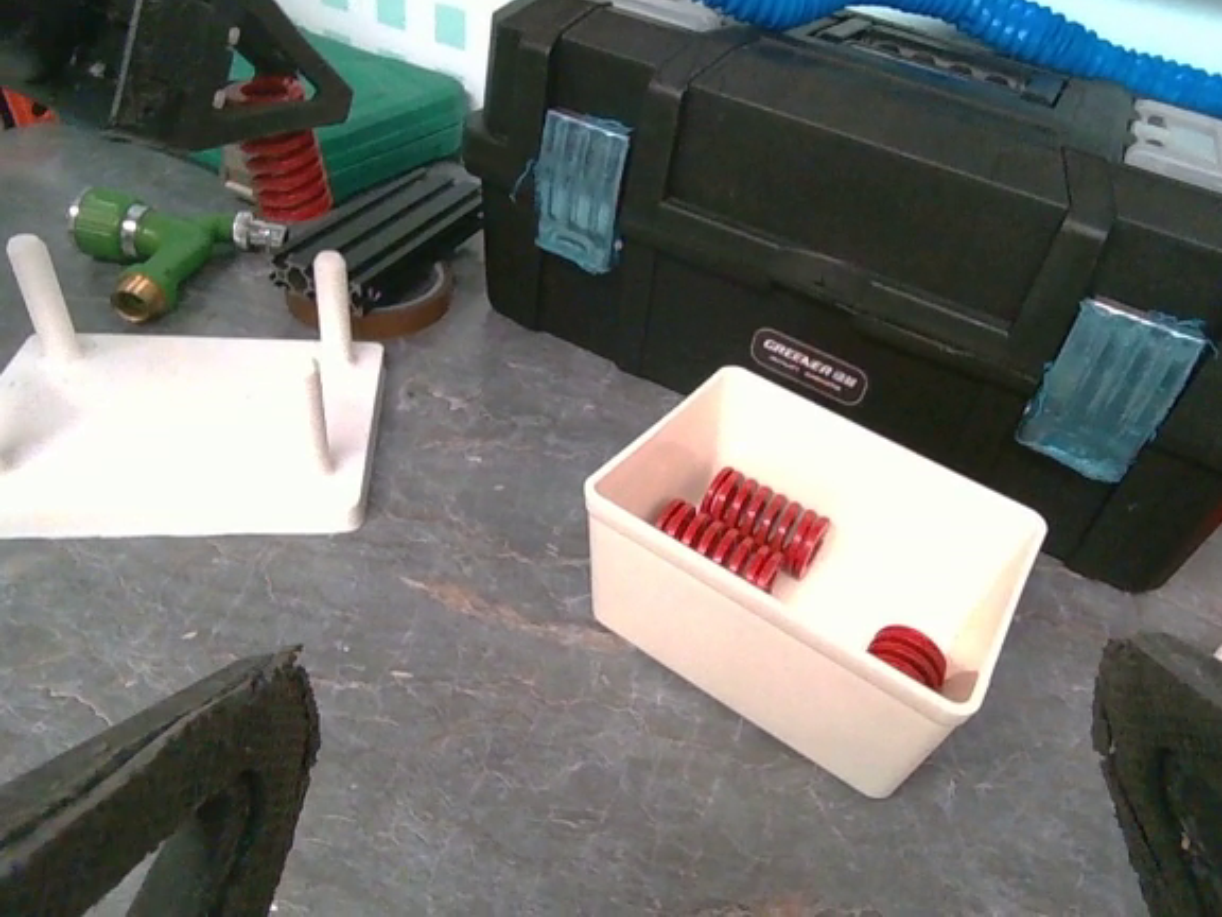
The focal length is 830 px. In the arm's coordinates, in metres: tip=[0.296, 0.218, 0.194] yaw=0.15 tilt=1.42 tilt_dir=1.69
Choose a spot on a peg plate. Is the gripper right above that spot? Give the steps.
Peg plate: at (168, 438)
Where the gripper would land: below the image
Offset right in the image ~ -0.193 m
Offset up in the image ~ 0.214 m
Image right, in the arm's axes = (cos(yaw), sin(yaw)) = (cos(0.15), sin(0.15)) = (0.989, 0.149)
Image up, in the arm's axes = (-sin(yaw), cos(yaw)) = (-0.149, 0.989)
Move = offset right * image right + offset up * image up = -0.193 * (0.989, 0.149) + 0.214 * (-0.149, 0.989) = (-0.223, 0.183) m
New position = tip + move = (0.296, 0.218) + (-0.223, 0.183) = (0.073, 0.401) m
Distance to move = sqrt((-0.223)**2 + 0.183**2) = 0.288 m
Lined up (within 0.02 m)? 0.288 >= 0.02, so no
